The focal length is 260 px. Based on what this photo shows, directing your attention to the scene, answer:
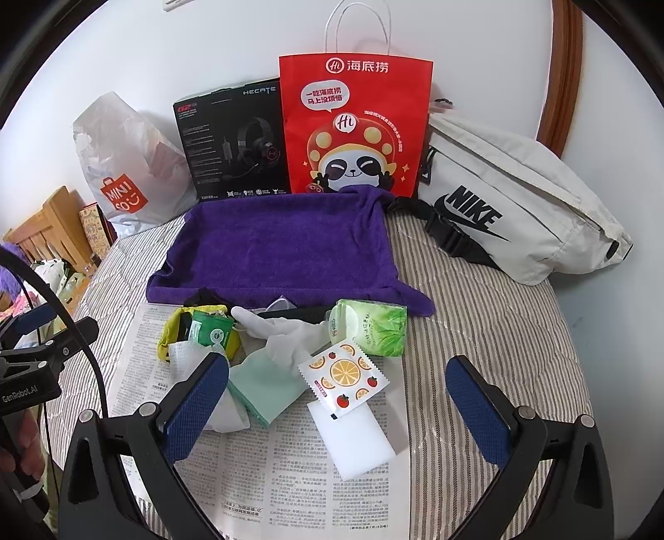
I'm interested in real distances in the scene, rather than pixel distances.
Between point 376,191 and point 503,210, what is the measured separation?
198mm

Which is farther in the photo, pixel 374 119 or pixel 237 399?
pixel 374 119

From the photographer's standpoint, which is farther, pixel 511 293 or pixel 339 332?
pixel 511 293

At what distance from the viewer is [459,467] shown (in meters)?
0.18

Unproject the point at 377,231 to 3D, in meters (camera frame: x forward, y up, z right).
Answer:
(0.363, 0.073, 0.059)

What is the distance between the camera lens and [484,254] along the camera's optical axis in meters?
0.35

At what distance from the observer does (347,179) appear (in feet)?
1.35

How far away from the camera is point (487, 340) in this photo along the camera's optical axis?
275 millimetres

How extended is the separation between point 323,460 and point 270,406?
0.07 m

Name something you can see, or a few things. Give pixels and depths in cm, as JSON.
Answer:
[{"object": "purple towel-lined tray", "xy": [286, 245], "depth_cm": 37.7}, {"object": "white glove", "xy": [282, 337], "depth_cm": 23.7}]

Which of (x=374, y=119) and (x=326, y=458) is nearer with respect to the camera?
(x=326, y=458)

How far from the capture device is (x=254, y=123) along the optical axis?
1.151ft

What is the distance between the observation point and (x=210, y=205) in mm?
410

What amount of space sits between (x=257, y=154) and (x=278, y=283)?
0.807 feet

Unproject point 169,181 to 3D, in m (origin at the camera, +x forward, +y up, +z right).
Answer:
(0.393, 0.198, -0.330)

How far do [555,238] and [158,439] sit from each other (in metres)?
0.41

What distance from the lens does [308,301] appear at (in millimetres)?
285

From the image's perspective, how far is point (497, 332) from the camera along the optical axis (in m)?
0.28
